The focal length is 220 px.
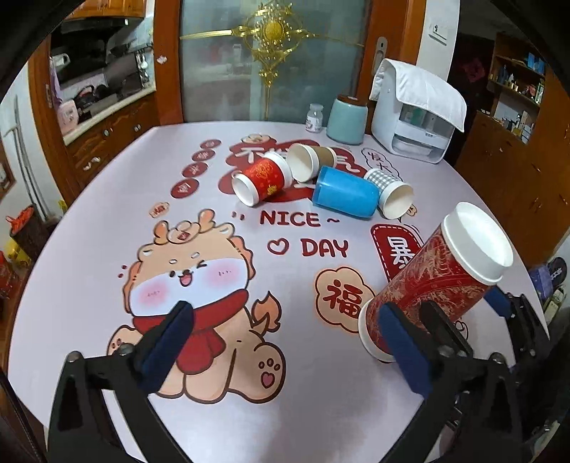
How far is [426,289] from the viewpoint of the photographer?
13.7 cm

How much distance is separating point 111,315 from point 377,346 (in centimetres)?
32.4

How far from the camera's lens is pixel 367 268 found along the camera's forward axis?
0.29m

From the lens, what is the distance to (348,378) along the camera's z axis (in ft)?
0.64

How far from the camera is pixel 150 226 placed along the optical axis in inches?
12.24

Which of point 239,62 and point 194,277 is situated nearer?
point 194,277

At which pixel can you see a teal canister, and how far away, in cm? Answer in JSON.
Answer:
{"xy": [346, 119], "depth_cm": 53.1}

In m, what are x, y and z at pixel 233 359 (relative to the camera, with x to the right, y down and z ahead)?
(-0.053, 0.123, 0.201)

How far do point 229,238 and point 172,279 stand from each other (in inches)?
3.96

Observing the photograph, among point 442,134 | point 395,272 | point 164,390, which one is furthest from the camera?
point 442,134

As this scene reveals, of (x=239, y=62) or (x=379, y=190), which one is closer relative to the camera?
(x=379, y=190)

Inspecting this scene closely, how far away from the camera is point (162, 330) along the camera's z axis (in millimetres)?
79

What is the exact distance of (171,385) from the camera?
0.558ft

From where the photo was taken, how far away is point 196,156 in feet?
1.54

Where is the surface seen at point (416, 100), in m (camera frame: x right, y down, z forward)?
(0.361, -0.385, 0.427)

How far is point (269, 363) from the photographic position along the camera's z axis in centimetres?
20.3

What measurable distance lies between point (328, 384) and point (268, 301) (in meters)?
0.12

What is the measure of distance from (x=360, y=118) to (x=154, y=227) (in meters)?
0.58
